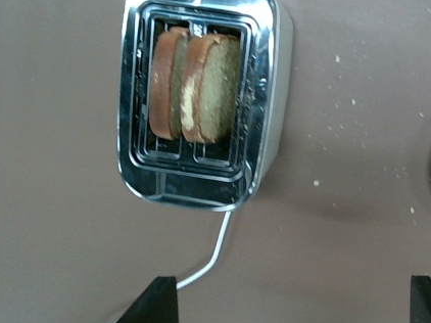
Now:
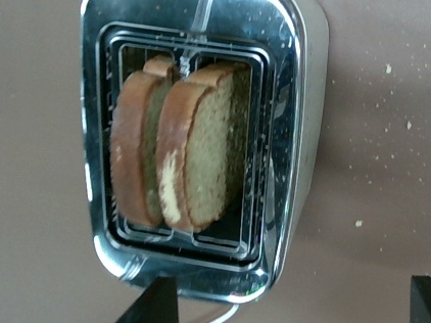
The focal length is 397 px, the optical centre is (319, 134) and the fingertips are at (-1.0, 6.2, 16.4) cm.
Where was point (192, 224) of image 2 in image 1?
[200, 133]
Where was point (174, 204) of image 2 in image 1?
[190, 114]
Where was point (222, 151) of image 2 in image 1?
[219, 91]
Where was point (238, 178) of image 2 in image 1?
[227, 119]
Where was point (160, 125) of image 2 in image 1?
[185, 59]
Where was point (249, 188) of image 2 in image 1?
[238, 117]
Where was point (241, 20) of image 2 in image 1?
[237, 1]
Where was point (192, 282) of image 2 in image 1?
[192, 192]
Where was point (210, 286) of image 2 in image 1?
[206, 194]
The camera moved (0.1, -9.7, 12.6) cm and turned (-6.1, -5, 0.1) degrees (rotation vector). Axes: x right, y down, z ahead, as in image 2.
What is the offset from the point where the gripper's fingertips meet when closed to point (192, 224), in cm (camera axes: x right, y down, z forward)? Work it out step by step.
Same point in image 1: (200, 133)
Lens distortion: small
Without the rotation = (200, 133) rotated by (6.1, 5, -0.1) degrees = (236, 91)
Disparity in y = 91 - 224 = -133 px
Pixels from centre = 91 - 134 = -43 px
Depth = (focal length × move down - pixels from centre × move ahead) / disparity = (397 × (-9.7) - (-43) × 12.6) / (-133) = (-3850.9 - (-541.8)) / (-133) = -3309.1 / (-133) = 24.9 cm
Right of the camera = (x - centre x) × depth / focal length = (192 - 319) × 24.9 / 397 = -8.0 cm
Down from the camera = (y - centre y) × depth / focal length = (224 - 134) × 24.9 / 397 = 5.6 cm
From the fingertips = (right, down, depth) - fingertips = (-8.0, 5.6, 24.9) - (-1.0, 6.2, 16.4) = (-7.0, -0.6, 8.5) cm
If I closed now, would that point be between the fingertips? no
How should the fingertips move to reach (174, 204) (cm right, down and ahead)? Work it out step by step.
Same point in image 1: (190, 114)
Lens distortion: small
Without the rotation = (190, 114) rotated by (6.1, 5, -0.1) degrees = (226, 72)
Disparity in y = 72 - 204 = -132 px
Pixels from centre = 72 - 134 = -62 px
Depth = (focal length × move down - pixels from centre × move ahead) / disparity = (397 × (-9.7) - (-62) × 12.6) / (-132) = (-3850.9 - (-781.2)) / (-132) = -3069.7 / (-132) = 23.3 cm
Right of the camera = (x - centre x) × depth / focal length = (174 - 319) × 23.3 / 397 = -8.5 cm
Down from the camera = (y - centre y) × depth / focal length = (204 - 134) × 23.3 / 397 = 4.1 cm
From the fingertips = (right, down, depth) - fingertips = (-8.5, 4.1, 23.3) - (-1.0, 6.2, 16.4) = (-7.5, -2.1, 6.9) cm
If I closed now, would that point be between the fingertips? no
